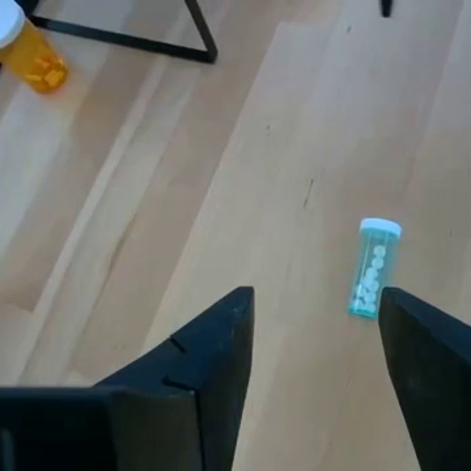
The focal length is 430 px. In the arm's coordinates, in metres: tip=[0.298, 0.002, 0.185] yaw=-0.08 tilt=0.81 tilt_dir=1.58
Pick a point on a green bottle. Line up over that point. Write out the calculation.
Green bottle: pixel (374, 267)
Where the gripper would land: (322, 395)
Error right in the image ≈ 0.039 m
Error up in the image ≈ 0.076 m
Image right, in the arm's axes = (cos(yaw), sin(yaw)) = (cos(-0.08), sin(-0.08)) = (0.997, -0.080)
Image up, in the arm's axes = (-sin(yaw), cos(yaw)) = (0.080, 0.997)
Move = error right × image right + error up × image up = 0.039 × (0.997, -0.080) + 0.076 × (0.080, 0.997) = (0.045, 0.073) m
Goal = tip + move = (0.298, 0.002) + (0.045, 0.073) = (0.343, 0.075) m
Length of the move = √(0.045² + 0.073²) = 0.086 m
Already lined up (within 0.02 m)? 0.086 ≥ 0.02, so no
